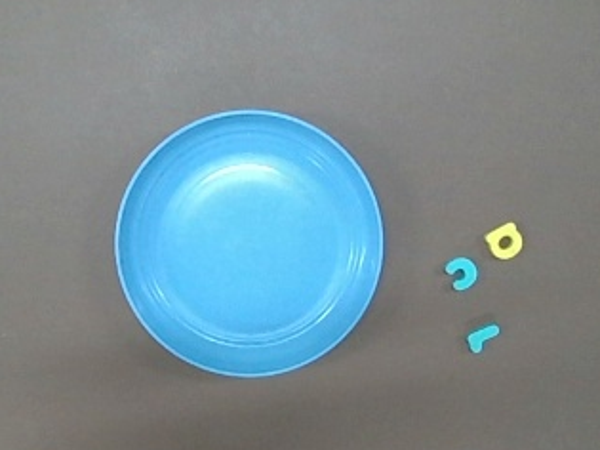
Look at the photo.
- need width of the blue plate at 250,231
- 19.6 cm wide.
